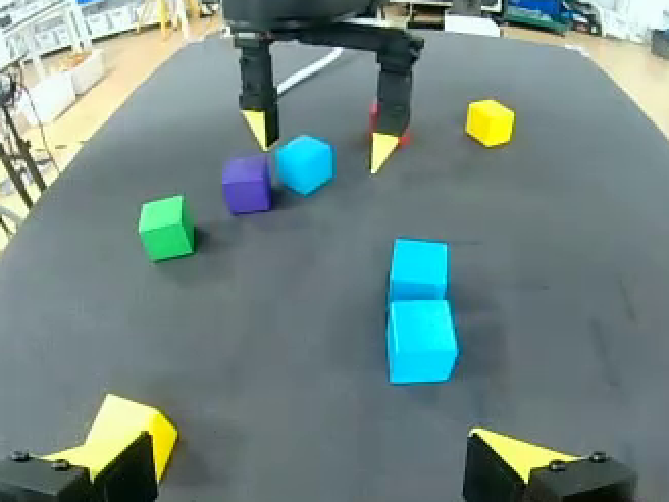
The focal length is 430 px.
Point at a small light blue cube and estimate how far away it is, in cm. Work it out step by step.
Pixel: (304, 162)
Edges: (280, 180), (332, 147)
Size in the image = √((332 - 280)² + (180 - 147)²) = 62 px
True size ≈ 4.5 cm
Depth = focal length · true size / size in the image = 430 · 4.5 / 62 = 31.2 cm
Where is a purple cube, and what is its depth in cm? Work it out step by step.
Pixel: (245, 178)
Edges: (246, 158), (246, 213)
Size in the image = 213 - 158 = 55 px
True size ≈ 4.0 cm
Depth = focal length · true size / size in the image = 430 · 4.0 / 55 = 31.3 cm
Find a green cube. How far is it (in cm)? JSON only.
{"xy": [164, 219], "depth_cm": 26.5}
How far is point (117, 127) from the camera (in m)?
0.433
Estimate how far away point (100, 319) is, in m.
0.251
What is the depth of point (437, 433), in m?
0.193
